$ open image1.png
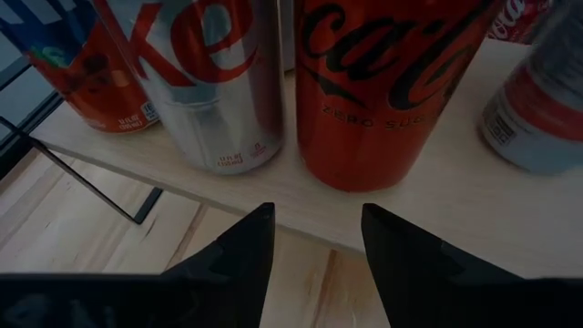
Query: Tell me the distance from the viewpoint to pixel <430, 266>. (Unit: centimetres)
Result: 6.3 cm
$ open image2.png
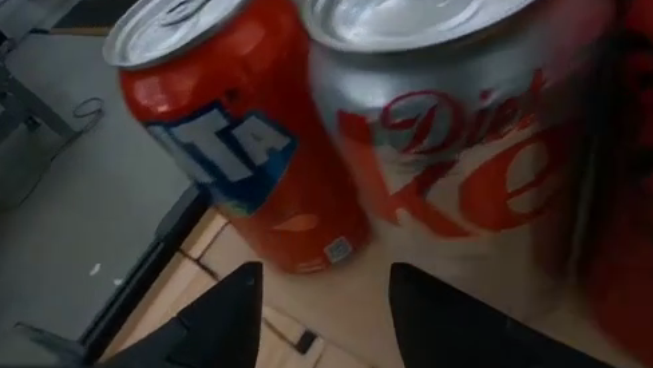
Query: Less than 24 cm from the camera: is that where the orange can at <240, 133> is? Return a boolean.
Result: True
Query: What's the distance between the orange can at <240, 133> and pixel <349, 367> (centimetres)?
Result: 24.5 cm
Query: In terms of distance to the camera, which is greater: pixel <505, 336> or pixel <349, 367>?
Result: Pixel <349, 367>
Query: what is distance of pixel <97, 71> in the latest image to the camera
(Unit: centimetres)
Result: 293.2 cm
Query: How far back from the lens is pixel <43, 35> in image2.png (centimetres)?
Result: 384.1 cm
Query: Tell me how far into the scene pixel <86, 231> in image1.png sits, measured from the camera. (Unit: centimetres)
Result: 30.7 cm
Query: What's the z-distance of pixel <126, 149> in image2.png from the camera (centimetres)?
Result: 222.3 cm
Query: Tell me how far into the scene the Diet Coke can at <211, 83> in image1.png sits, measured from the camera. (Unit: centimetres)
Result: 11.2 cm
